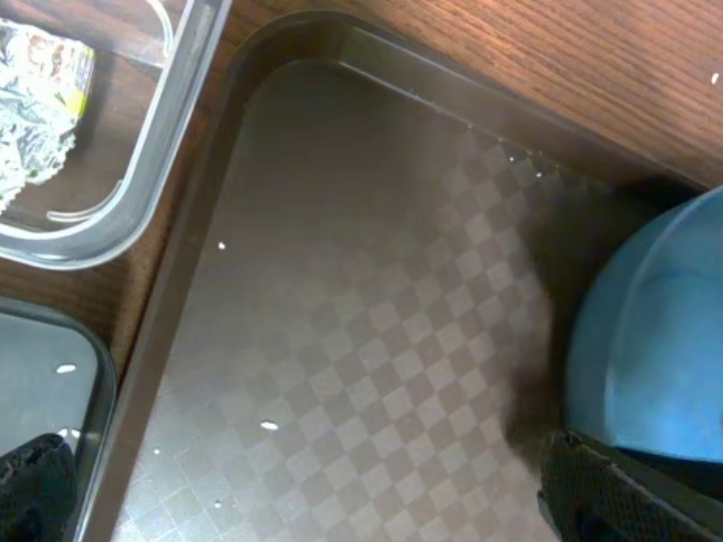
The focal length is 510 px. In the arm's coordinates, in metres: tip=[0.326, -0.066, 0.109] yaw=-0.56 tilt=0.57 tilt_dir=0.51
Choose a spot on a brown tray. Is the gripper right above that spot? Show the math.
Brown tray: pixel (371, 201)
Spot straight below the gripper: (217, 373)
Error right in the picture ≈ 0.067 m
Error up in the picture ≈ 0.074 m
Picture right, in the arm's axes = (cos(yaw), sin(yaw)) = (cos(-0.56), sin(-0.56)) = (0.847, -0.531)
Picture up, in the arm's axes = (-sin(yaw), cos(yaw)) = (0.531, 0.847)
Move = error right · picture right + error up · picture up = 0.067 · (0.847, -0.531) + 0.074 · (0.531, 0.847) = (0.096, 0.027) m
Goal = tip + move = (0.326, -0.066) + (0.096, 0.027) = (0.422, -0.039) m
Length of the move = √(0.096² + 0.027²) = 0.100 m
Lined up (within 0.02 m)? 0.100 ≥ 0.02, so no
